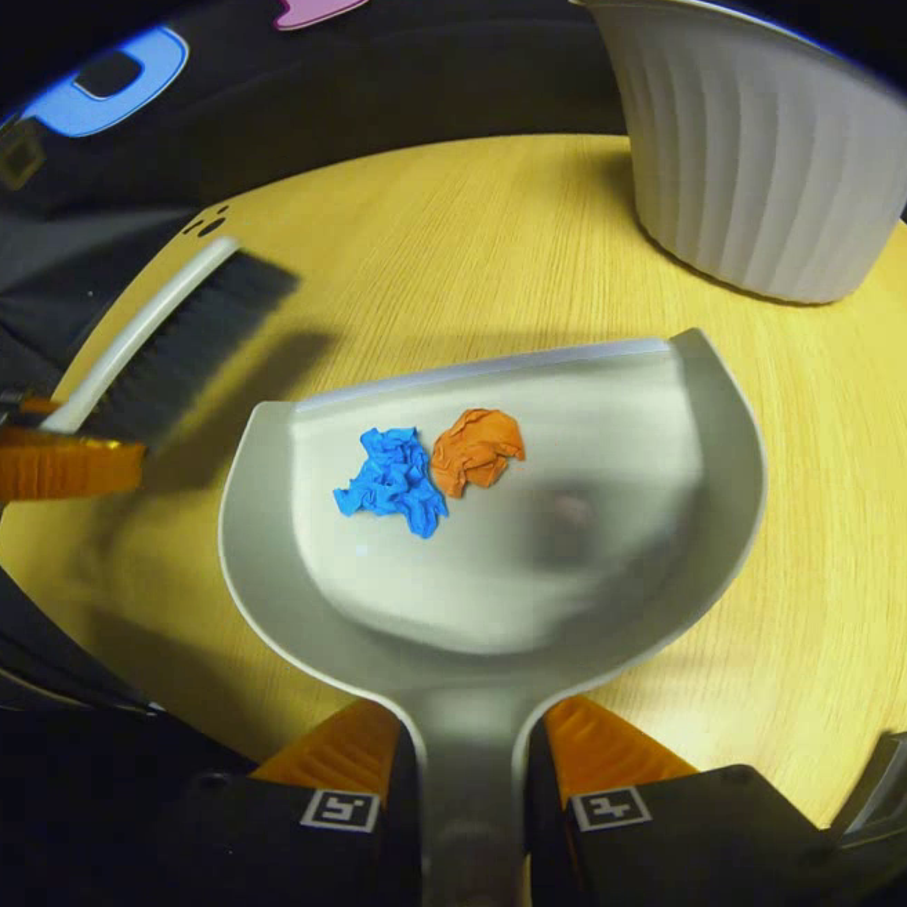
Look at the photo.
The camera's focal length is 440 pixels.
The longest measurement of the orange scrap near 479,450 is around 4.5cm.
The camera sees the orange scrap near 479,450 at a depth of 17.9cm.
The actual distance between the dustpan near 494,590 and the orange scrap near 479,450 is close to 6.3cm.
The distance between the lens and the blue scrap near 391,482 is 18.5cm.
